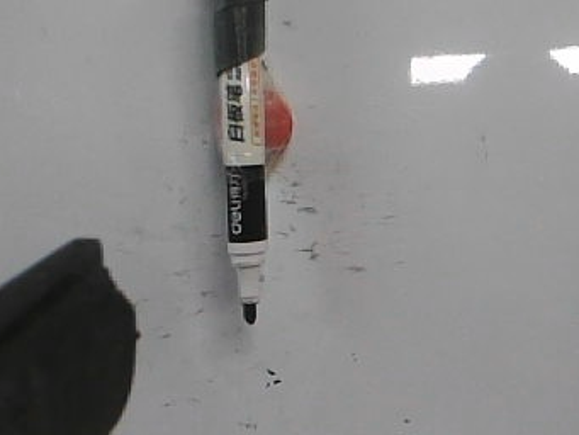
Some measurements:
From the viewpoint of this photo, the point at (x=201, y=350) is 0.35 m away.
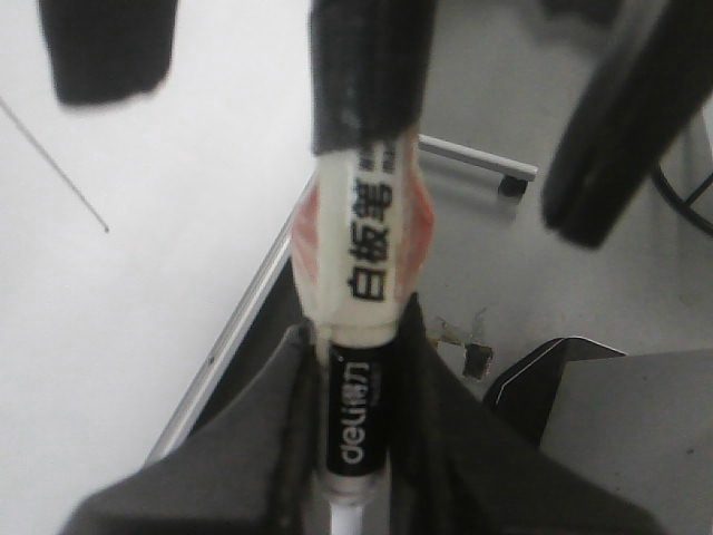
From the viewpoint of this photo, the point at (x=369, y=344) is 0.10 m away.
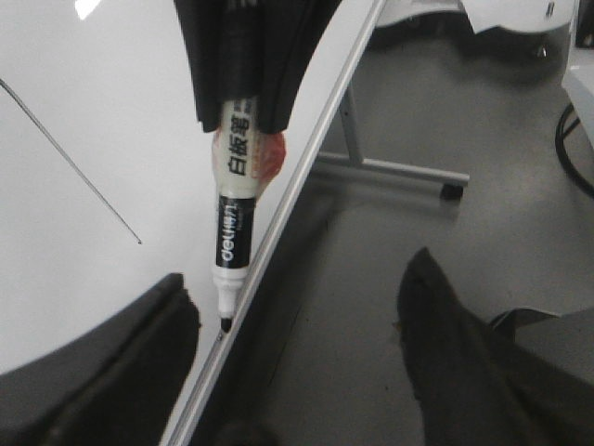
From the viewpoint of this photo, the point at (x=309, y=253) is 1.22 m away.
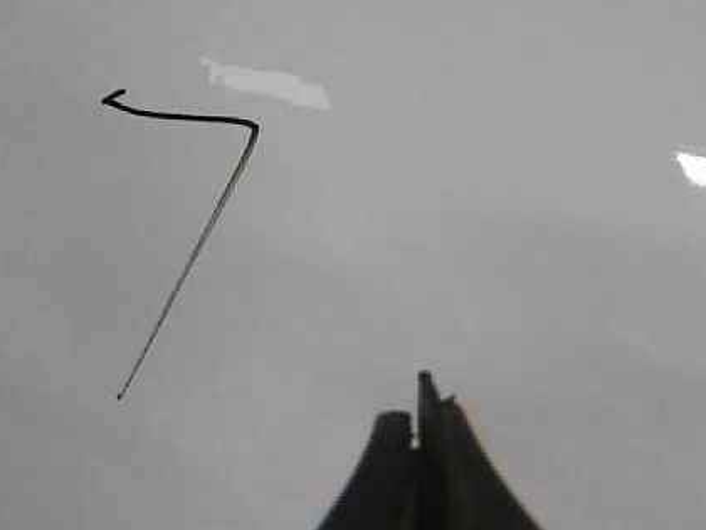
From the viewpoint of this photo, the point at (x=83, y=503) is 0.46 m away.
